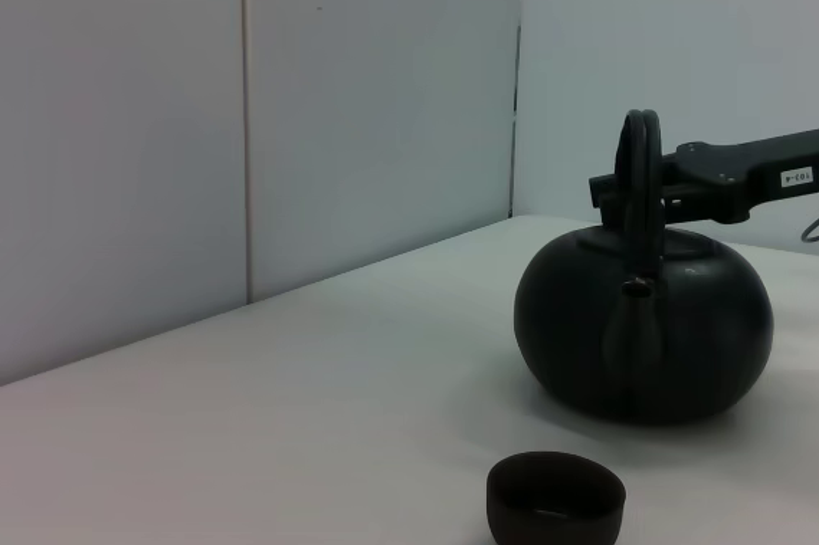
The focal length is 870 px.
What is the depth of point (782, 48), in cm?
79.9
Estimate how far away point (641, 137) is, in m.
0.428
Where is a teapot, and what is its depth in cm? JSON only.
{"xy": [645, 325], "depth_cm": 38.9}
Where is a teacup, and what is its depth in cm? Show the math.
Location: (556, 505)
Edges: (487, 502), (623, 502)
Size in the image = 623 - 487 = 136 px
Actual size ≈ 5.0 cm
Depth = focal length * actual size / size in the image = 870 * 5.0 / 136 = 32.0 cm
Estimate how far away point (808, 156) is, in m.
0.465
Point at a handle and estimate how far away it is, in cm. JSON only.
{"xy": [639, 160], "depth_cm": 42.3}
